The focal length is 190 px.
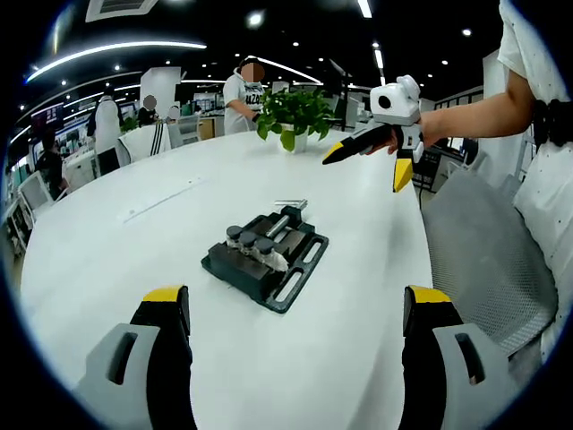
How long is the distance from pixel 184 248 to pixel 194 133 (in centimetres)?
307.0

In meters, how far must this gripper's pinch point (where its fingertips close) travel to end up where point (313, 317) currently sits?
0.103

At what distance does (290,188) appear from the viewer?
504 mm

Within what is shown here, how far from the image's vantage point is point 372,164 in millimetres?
813

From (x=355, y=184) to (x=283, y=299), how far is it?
0.454 meters

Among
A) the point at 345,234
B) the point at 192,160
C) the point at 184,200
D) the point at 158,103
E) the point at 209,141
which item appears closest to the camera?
the point at 345,234

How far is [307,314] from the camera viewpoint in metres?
0.196

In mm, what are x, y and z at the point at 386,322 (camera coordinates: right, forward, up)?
(113, 181, -138)

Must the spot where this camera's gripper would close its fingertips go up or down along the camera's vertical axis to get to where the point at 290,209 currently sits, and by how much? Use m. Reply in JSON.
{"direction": "up", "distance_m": 0.058}

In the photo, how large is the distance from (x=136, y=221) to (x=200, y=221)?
0.558 ft

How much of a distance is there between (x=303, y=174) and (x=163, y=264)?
19.10 inches

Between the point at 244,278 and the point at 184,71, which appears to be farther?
the point at 184,71

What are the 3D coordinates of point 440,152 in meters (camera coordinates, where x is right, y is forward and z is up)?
(2.107, 2.028, 0.806)

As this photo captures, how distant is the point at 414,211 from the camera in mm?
432

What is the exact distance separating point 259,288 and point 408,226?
352 millimetres

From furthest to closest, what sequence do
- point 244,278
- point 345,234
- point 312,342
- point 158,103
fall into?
point 158,103, point 345,234, point 244,278, point 312,342

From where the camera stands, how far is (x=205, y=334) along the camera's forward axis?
0.515ft

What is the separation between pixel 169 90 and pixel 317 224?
5.587m

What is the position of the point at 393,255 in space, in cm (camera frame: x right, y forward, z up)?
(17.2, 28.9, -8.1)

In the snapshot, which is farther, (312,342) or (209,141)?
(209,141)

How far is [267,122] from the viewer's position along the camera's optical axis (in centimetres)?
72.7

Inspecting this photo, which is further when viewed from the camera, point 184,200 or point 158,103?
point 158,103

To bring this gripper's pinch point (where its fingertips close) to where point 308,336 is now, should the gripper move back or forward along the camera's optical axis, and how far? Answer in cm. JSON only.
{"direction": "forward", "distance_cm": 5.5}

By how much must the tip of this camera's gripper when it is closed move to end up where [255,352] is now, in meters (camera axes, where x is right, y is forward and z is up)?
(-0.043, 0.034, -0.088)

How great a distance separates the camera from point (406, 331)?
6.7cm

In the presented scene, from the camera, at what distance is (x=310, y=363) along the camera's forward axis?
142mm

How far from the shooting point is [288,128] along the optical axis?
0.724 meters
